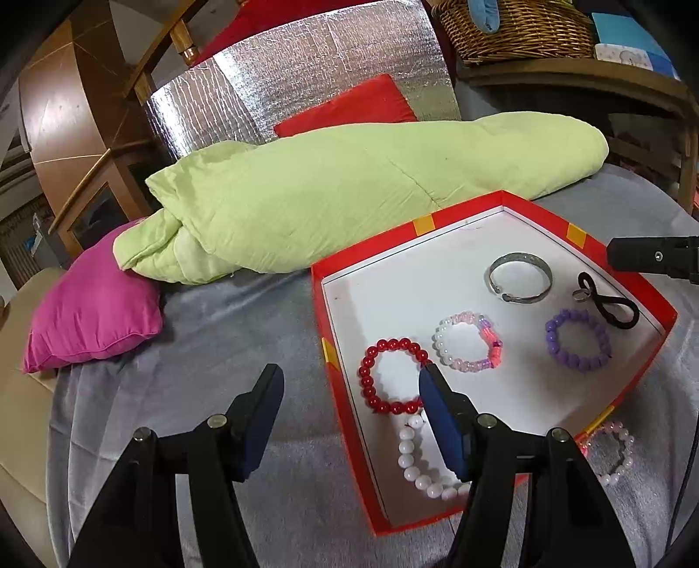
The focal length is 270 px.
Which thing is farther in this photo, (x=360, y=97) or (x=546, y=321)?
(x=360, y=97)

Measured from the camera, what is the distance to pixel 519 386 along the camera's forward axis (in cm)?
14.7

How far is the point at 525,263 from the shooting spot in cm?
21.8

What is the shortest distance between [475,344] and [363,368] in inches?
3.45

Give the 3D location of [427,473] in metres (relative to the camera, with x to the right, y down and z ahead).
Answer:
(0.047, 0.105, 0.132)

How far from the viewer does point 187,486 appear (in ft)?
0.551

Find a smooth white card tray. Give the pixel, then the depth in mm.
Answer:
[375,301], 259 mm

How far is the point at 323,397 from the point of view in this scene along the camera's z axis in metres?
0.207

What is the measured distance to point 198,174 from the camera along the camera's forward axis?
0.339 metres

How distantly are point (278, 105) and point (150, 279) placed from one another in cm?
66.7

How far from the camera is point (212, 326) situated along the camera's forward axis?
361 millimetres

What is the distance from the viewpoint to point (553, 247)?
219 mm

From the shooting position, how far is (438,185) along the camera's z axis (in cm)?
29.4

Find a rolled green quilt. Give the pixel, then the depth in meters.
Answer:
(349, 196), 0.292 meters

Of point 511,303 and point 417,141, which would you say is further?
point 417,141

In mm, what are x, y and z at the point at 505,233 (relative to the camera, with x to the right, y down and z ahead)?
(178, -75, 261)

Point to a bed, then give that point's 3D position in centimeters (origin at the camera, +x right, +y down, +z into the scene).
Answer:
(245, 331), at (-12.9, 3.9, 31.5)

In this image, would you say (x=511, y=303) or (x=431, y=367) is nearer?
(x=431, y=367)

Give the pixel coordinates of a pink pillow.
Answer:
(94, 313)

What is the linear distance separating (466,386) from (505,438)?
4.19 inches

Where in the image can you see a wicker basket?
(516,29)

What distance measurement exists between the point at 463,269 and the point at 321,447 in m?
0.203
